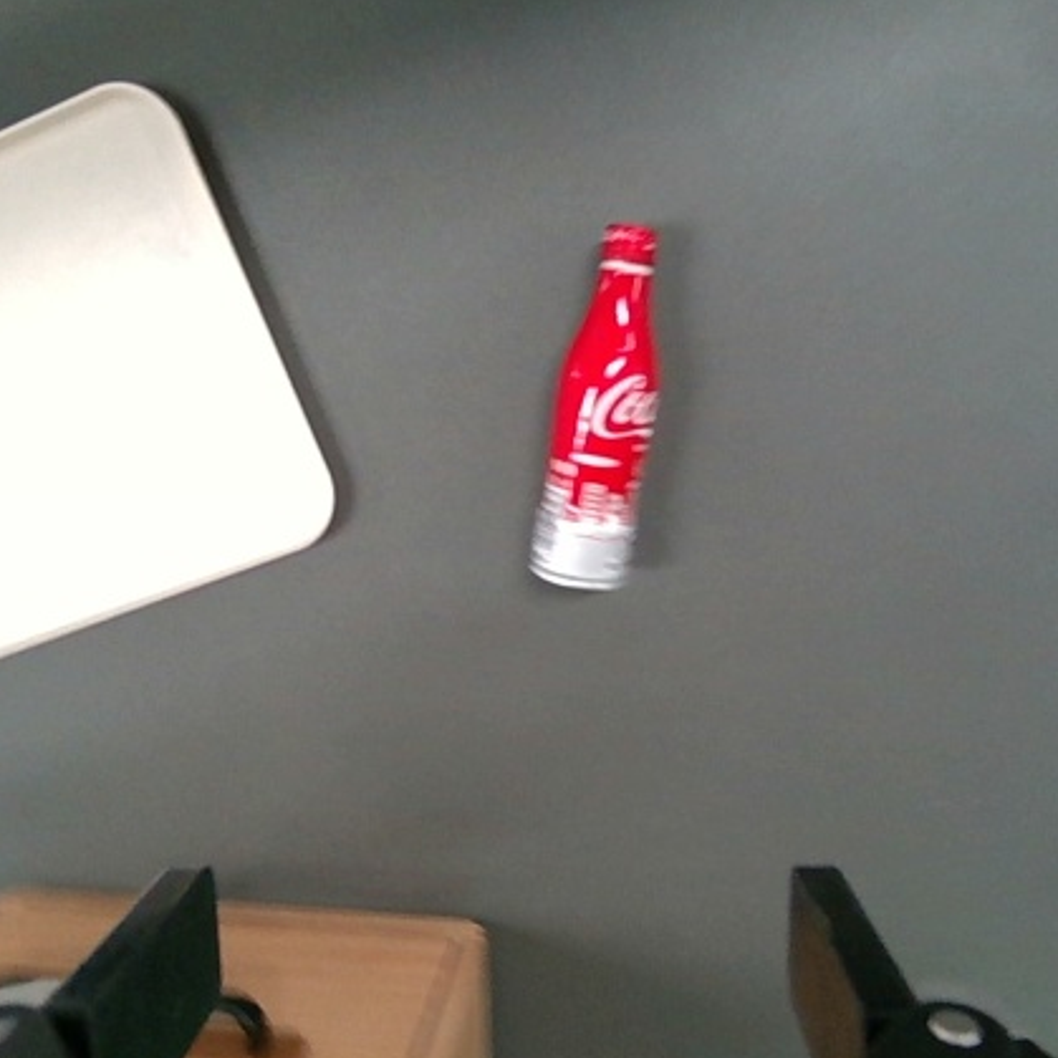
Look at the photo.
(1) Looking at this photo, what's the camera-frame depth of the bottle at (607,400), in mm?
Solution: 487 millimetres.
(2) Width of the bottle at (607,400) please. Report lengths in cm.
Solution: 5.2 centimetres.
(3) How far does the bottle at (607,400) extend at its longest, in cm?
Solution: 18.5 centimetres.
